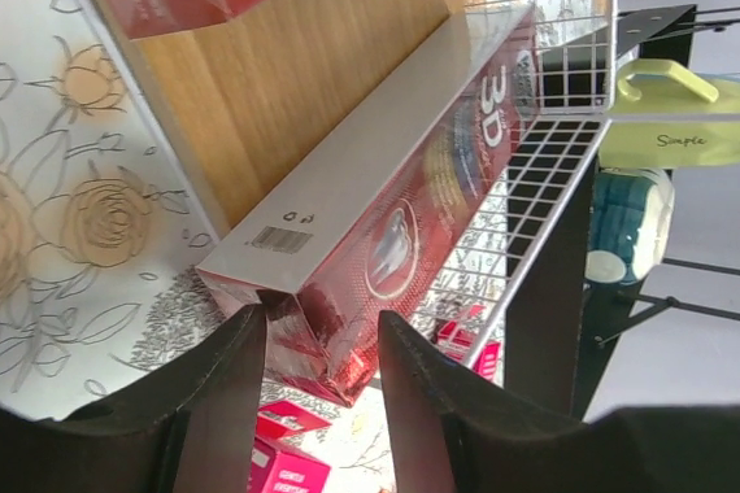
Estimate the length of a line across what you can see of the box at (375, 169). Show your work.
Real size ≈ 6.4 cm
Opposite edges: (333, 129), (455, 243)
Size in the image = √((455 − 333)² + (243 − 129)²) = 167 px
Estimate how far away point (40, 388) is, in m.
0.141
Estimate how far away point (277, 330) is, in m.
0.151
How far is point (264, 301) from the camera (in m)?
0.145
